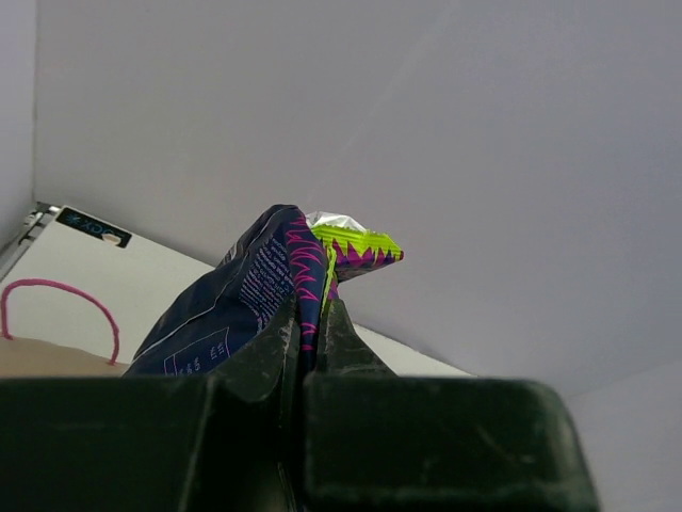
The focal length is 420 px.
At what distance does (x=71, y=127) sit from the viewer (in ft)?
1.895

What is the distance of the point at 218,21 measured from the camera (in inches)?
18.20

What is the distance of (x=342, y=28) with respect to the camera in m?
0.457

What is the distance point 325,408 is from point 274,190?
616 mm

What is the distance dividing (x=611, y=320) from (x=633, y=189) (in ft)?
1.041

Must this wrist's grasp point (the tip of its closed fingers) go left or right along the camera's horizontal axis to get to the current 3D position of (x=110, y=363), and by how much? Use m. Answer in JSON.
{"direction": "left", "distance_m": 0.181}

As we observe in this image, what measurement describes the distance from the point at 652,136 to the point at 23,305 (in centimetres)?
85.1

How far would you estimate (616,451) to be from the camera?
87.4 cm

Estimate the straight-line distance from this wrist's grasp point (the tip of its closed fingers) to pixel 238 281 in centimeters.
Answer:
3.9

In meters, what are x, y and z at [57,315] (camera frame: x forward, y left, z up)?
(0.585, 0.390, -0.078)

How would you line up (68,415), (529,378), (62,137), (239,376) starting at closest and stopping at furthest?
(68,415)
(239,376)
(62,137)
(529,378)

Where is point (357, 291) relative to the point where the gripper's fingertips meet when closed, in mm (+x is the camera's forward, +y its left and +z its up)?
(647, -52, -43)

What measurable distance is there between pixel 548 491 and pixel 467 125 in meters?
0.554

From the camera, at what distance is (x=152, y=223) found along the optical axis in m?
0.708

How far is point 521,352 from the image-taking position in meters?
0.888

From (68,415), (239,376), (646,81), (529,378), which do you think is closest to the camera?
(68,415)

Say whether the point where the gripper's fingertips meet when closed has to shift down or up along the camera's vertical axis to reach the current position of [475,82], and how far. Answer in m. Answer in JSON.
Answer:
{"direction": "up", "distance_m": 0.225}

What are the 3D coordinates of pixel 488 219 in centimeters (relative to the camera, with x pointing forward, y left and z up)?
(63.4, -23.6, 6.2)

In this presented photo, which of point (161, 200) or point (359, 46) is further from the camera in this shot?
point (161, 200)

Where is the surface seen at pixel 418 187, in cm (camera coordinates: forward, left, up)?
(60.4, -12.3, 10.5)

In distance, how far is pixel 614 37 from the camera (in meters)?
0.439

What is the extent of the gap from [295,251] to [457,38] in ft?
1.378

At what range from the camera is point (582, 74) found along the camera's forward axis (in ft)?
1.534

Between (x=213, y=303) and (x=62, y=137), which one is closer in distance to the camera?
(x=213, y=303)

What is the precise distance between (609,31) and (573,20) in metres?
0.041

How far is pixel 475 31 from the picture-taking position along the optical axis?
447mm
